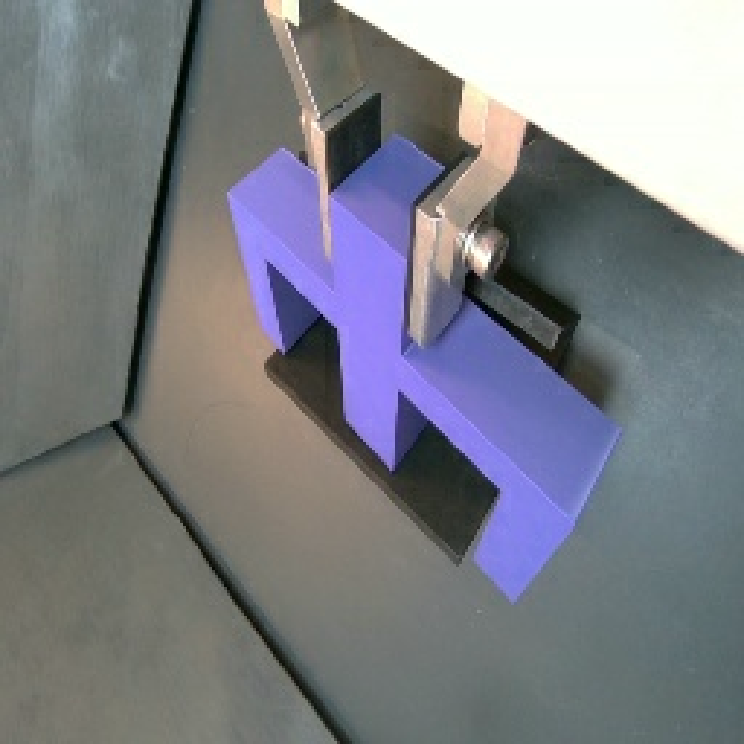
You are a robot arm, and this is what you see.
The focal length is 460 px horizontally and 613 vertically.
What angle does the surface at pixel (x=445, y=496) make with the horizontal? 52°
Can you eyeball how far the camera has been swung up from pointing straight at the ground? 32°
